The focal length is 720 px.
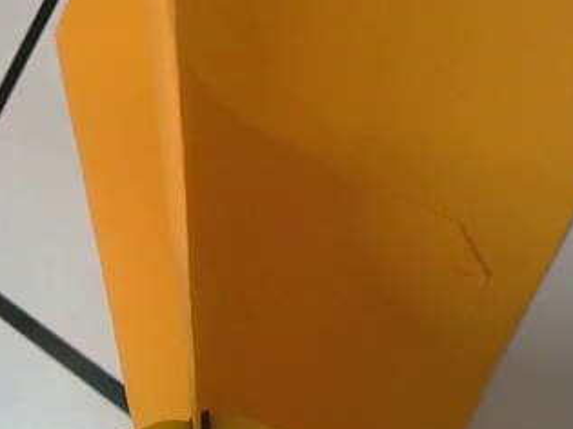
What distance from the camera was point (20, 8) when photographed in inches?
5.66

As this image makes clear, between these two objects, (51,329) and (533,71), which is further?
(51,329)

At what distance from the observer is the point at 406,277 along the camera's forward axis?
0.108 metres

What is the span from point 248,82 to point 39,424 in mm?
72

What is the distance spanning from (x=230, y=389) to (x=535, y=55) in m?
0.067

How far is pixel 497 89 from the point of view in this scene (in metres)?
0.109

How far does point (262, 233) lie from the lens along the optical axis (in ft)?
0.378

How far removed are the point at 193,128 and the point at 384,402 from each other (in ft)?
0.175

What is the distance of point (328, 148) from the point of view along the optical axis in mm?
115

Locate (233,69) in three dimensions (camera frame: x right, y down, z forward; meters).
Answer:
(-0.009, -0.025, 0.121)

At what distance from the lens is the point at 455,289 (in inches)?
4.20

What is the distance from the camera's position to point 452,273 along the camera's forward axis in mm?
107

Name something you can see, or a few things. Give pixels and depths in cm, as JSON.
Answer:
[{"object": "upright paper", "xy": [388, 117], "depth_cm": 11.3}]

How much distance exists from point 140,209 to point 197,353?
0.030 metres

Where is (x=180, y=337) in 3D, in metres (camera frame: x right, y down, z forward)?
(-0.018, 0.021, 0.121)

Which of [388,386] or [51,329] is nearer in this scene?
[388,386]

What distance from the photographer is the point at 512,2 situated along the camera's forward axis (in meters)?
0.110
